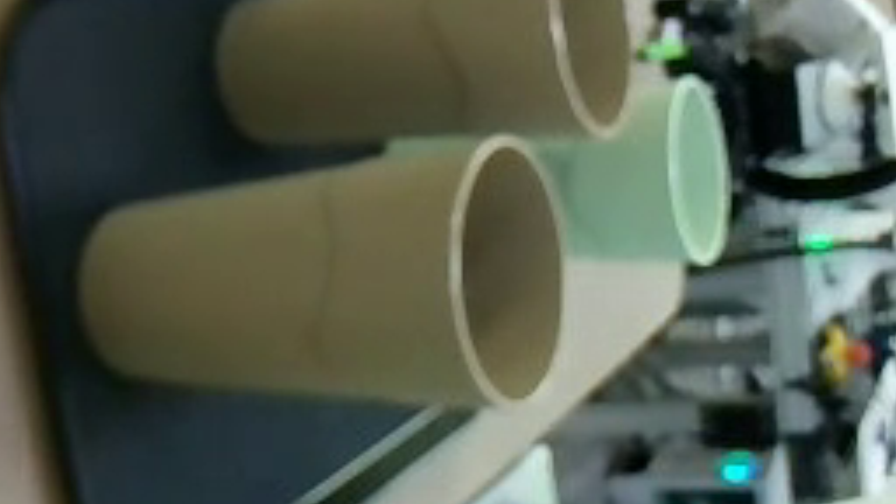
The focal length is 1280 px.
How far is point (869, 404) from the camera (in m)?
2.38
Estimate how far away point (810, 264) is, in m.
2.22
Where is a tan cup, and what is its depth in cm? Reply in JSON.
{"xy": [386, 278], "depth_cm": 37.2}
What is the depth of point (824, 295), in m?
2.22
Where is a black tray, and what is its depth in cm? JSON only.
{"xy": [197, 488], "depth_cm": 50.1}
